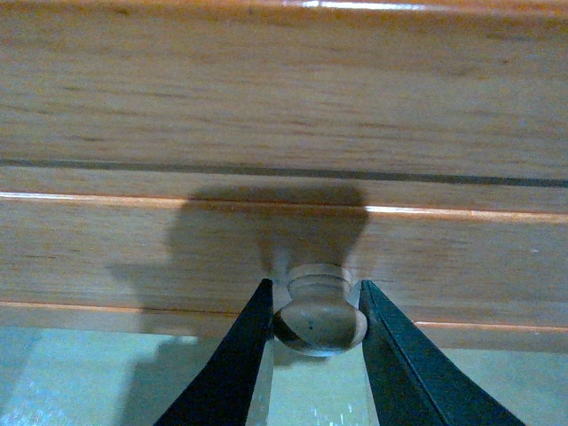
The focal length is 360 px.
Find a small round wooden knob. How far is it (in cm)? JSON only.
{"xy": [317, 312], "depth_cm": 8.3}
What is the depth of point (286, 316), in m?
0.084
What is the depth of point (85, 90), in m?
0.055
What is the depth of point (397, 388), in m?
0.073
